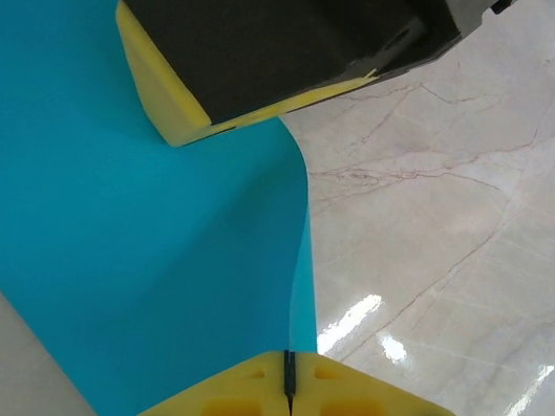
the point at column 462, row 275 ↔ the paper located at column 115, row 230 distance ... 12.9 cm
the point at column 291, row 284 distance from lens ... 13.9 cm
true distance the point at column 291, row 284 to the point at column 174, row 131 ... 6.3 cm
